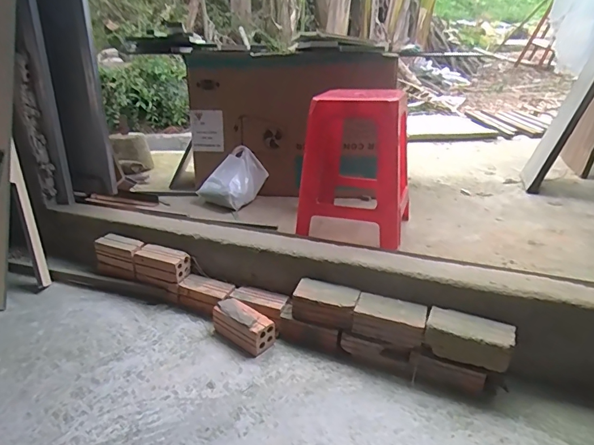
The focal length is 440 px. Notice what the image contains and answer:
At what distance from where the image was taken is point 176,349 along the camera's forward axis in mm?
1182

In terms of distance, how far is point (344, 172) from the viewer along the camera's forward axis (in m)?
1.82

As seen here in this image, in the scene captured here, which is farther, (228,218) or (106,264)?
(228,218)

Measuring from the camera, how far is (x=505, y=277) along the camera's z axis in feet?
3.68

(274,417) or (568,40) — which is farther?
(568,40)

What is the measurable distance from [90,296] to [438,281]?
1091 mm

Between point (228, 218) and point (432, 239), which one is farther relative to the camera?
point (228, 218)

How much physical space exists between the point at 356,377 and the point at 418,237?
570 mm

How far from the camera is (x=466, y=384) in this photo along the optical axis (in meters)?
1.08

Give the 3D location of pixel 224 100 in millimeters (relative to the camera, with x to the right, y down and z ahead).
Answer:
(-297, -496, 1745)

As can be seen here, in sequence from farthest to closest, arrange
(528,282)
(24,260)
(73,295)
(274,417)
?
(24,260) > (73,295) > (528,282) > (274,417)

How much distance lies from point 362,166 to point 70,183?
1198 millimetres

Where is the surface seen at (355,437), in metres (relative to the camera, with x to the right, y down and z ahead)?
(0.123, 0.462, 0.947)

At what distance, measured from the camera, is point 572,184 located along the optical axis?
2.01 meters

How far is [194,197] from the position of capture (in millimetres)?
1829

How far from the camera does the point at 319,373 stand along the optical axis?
3.682ft

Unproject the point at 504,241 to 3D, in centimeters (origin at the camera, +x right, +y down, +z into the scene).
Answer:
(66.1, 6.1, 146.4)

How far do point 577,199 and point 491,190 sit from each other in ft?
1.00

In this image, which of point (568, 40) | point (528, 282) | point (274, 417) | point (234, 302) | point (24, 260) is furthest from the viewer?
point (568, 40)

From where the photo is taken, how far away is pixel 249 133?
180.6cm

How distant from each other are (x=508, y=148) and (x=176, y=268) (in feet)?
7.13

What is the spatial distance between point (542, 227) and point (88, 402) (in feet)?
4.87

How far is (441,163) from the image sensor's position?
2.35 metres
